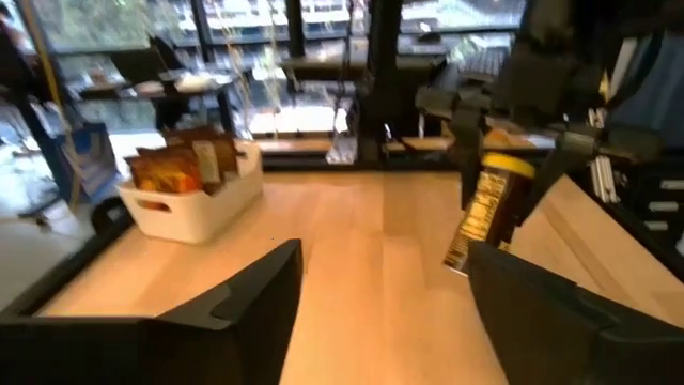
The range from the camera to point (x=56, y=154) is 235.9cm.
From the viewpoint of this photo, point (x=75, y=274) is 43.2cm away.
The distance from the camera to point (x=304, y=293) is 39.2cm.
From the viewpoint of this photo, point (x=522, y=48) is 27.5cm away.
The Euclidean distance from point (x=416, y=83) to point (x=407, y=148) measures 30.3cm.
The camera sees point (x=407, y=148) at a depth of 70.2cm.
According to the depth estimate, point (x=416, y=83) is 92.0cm from the camera.
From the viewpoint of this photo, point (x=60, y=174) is 240.2cm away.
